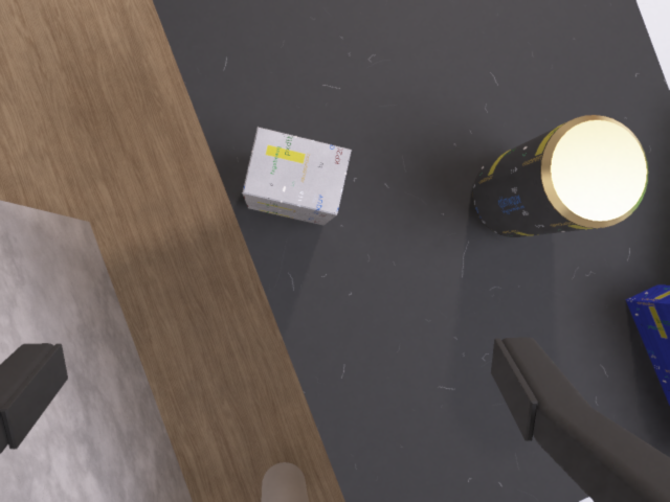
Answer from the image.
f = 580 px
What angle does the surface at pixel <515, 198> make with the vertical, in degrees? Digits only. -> 0
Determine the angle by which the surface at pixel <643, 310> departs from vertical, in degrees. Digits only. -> 0
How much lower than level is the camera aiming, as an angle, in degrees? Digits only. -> 84
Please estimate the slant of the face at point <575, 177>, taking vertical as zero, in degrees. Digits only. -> 90
